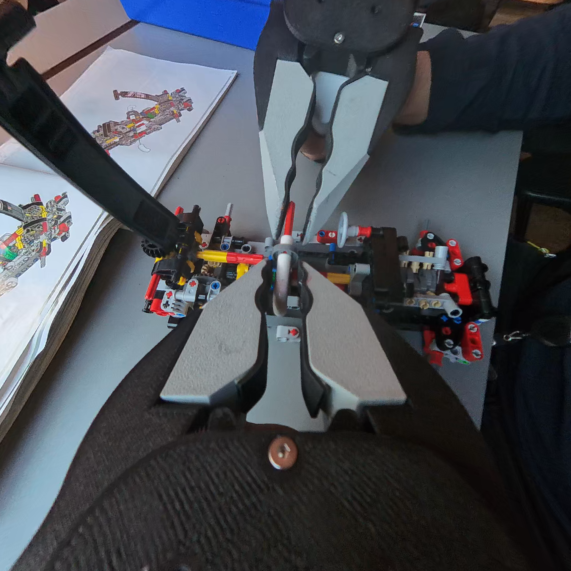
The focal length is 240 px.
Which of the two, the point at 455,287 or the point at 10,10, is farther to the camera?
the point at 455,287

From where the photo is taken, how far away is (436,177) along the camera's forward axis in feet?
0.80

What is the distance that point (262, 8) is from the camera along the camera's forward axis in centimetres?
30.1

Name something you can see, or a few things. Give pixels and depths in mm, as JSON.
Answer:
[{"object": "open instruction booklet", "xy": [161, 102], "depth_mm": 296}, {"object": "blue bin", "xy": [197, 18], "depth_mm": 346}, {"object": "black ribbed bar", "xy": [77, 154], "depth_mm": 90}]

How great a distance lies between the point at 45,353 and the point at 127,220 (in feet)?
0.42

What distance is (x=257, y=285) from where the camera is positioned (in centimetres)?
10.8

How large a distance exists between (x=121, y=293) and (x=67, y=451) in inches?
4.21

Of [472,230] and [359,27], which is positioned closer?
[359,27]

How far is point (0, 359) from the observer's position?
15.6 centimetres

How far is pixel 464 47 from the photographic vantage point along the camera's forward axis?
21.6 cm

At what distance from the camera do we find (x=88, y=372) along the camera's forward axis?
0.554 ft

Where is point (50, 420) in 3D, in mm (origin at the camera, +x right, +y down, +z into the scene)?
(-154, 88, 157)

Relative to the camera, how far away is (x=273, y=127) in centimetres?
14.3

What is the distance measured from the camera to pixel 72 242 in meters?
0.18

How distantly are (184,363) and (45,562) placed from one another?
0.135ft

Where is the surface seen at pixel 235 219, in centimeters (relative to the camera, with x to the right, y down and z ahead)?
(-4.6, -6.1, 22.4)

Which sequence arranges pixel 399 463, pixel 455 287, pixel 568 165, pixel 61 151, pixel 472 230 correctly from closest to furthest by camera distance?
pixel 399 463 → pixel 61 151 → pixel 455 287 → pixel 472 230 → pixel 568 165

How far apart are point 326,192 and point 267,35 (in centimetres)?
9.7
